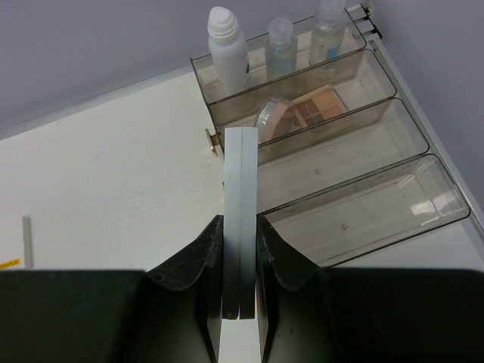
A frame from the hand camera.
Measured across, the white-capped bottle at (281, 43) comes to 4 centimeters.
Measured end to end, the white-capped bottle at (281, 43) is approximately 7 centimeters.
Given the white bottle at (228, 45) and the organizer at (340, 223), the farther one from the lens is the organizer.
